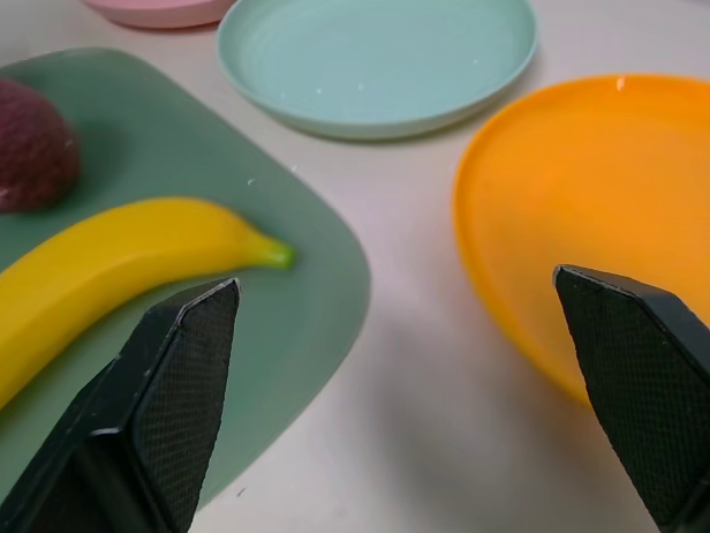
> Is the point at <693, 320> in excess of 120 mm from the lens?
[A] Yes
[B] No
B
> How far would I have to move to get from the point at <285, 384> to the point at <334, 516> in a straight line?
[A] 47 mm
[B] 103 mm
A
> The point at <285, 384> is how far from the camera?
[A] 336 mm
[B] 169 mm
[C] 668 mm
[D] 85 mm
B
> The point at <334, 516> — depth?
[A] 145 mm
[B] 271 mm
A
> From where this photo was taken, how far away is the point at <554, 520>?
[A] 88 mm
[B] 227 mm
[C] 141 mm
C
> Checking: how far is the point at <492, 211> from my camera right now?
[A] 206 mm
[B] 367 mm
A
